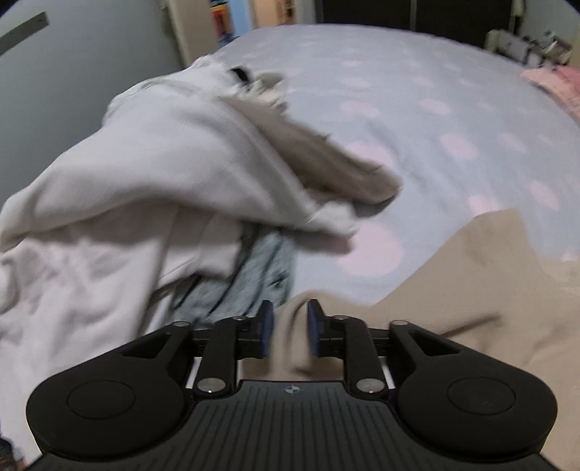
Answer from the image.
Can you tell how far the spot at pixel (176, 60) is from the camera? A rough figure will do.
151cm.
Quick one: depth of the spot at pixel (89, 246)? A rough figure will do.
16cm.
Would the spot at pixel (253, 299) be more than 50cm from the camera in this shot?
No.
Depth estimate for the spot at pixel (351, 164), please. A rough figure will do.
24cm.
Between the spot at pixel (89, 246) and the spot at pixel (106, 190), how far is it? A rough figure will do.
6cm.
How much extra distance from the camera does the spot at pixel (215, 176) have compared with the spot at pixel (228, 347)? A rough figure will do.
10cm.
